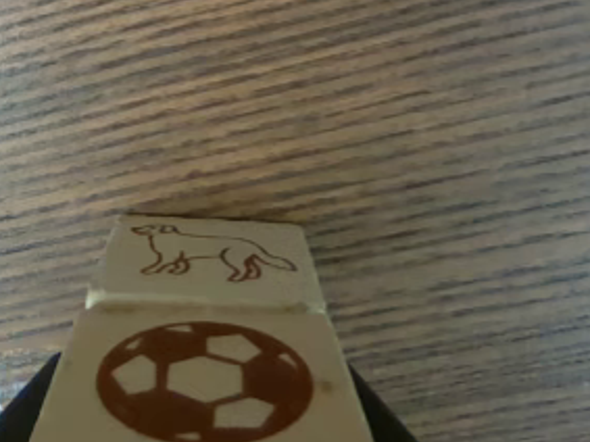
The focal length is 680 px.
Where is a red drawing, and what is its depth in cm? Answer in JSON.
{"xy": [180, 247], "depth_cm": 10.3}
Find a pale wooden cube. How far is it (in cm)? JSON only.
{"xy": [203, 422], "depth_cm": 6.9}
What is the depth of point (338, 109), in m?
0.107
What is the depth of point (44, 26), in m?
0.106
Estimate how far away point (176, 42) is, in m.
0.106
